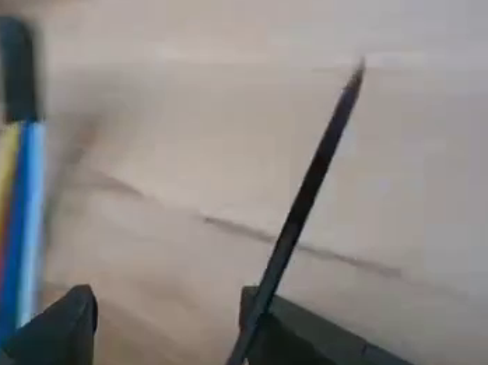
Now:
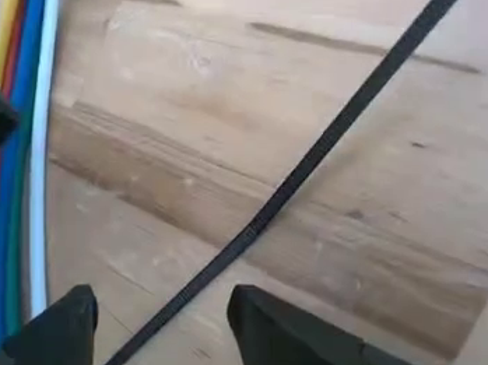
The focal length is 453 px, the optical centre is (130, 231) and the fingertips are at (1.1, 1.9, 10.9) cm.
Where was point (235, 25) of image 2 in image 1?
[190, 218]
